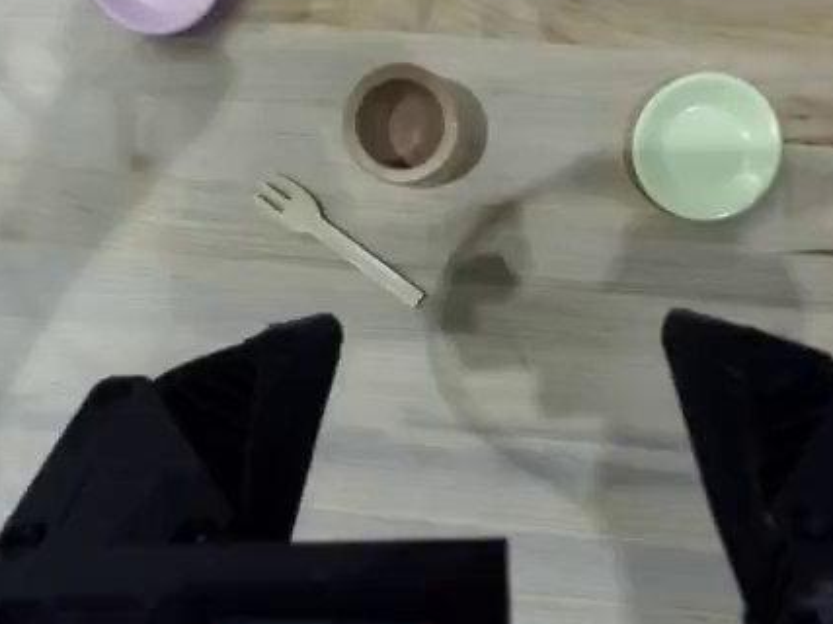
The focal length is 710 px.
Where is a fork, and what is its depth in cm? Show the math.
Position in the image: (289, 203)
Endpoints: (264, 184), (420, 301)
Size in the image = √((420 - 264)² + (301 - 184)²) = 195 px
Physical size ≈ 11.4 cm
Distance = focal length × physical size / size in the image = 710 × 11.4 / 195 = 41.5 cm
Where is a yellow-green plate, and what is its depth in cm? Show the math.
Position in the image: (707, 141)
Endpoints: (631, 146), (781, 146)
Size in the image = 781 - 631 = 150 px
Physical size ≈ 8.1 cm
Distance = focal length × physical size / size in the image = 710 × 8.1 / 150 = 38.3 cm
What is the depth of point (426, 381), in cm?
41.9
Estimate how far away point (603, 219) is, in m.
0.406
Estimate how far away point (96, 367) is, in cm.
42.9
